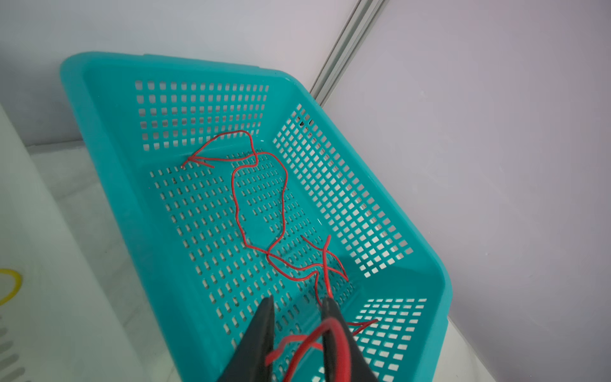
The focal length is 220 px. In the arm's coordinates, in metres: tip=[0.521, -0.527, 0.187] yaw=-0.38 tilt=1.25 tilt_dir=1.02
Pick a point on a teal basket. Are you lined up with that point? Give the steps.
Teal basket: pixel (108, 149)
Where the gripper would land if lowered straight down: (220, 359)
Offset right in the picture ≈ -0.117 m
Offset up in the picture ≈ 0.087 m
Picture right, in the arm's axes = (cos(yaw), sin(yaw)) = (cos(-0.38), sin(-0.38)) = (0.929, -0.371)
Picture up, in the arm's axes = (-sin(yaw), cos(yaw)) = (0.371, 0.929)
Move = offset right × picture right + offset up × picture up = -0.117 × (0.929, -0.371) + 0.087 × (0.371, 0.929) = (-0.076, 0.124) m
Goal = tip + move = (0.521, -0.527) + (-0.076, 0.124) = (0.445, -0.403) m
Length of the move = √((-0.076)² + 0.124²) = 0.145 m
Lined up (within 0.02 m)? 0.145 ≥ 0.02, so no
